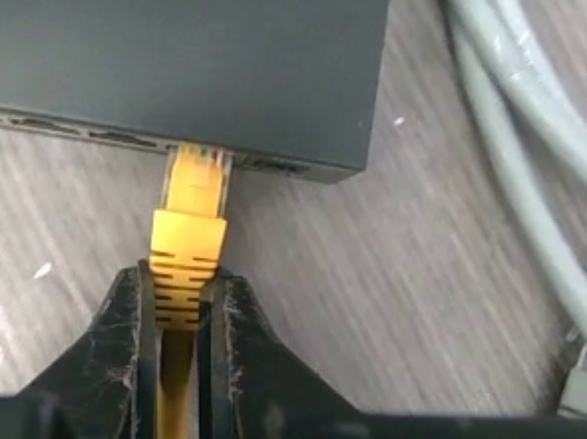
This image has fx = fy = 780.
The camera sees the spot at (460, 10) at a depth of 16 cm.
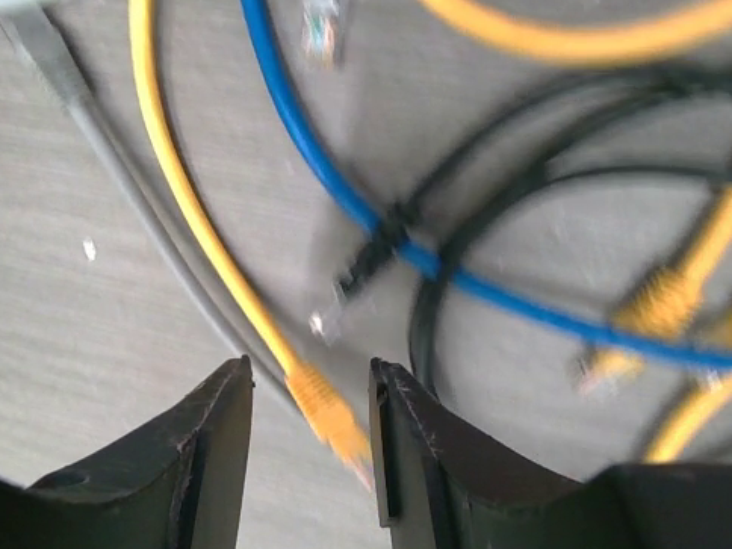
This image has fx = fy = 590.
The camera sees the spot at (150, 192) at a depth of 19 cm.
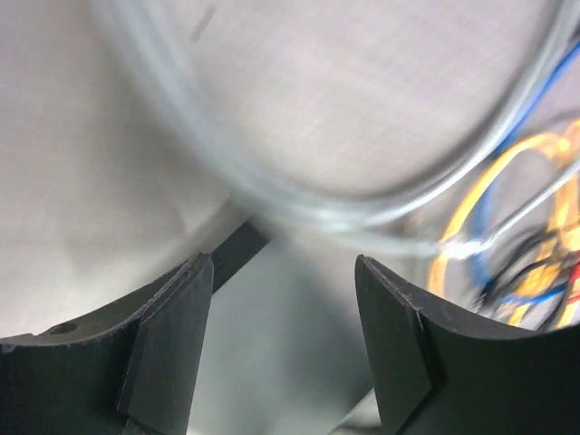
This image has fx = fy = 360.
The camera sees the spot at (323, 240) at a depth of 20 cm.
